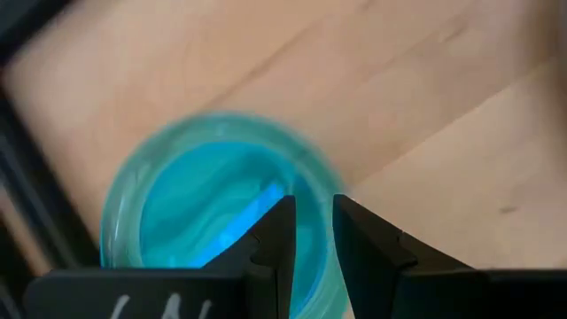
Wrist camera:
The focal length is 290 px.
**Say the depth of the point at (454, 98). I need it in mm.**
162 mm, roughly.

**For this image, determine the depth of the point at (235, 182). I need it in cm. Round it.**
About 18 cm.

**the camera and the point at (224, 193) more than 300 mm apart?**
no

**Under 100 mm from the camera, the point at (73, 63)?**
no

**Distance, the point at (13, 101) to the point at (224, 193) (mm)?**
That's roughly 177 mm.

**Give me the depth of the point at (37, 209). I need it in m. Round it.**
I'd say 0.19 m.

